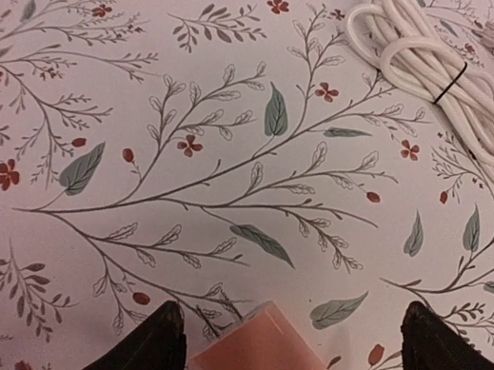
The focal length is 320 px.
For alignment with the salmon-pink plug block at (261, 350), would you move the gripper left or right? Left
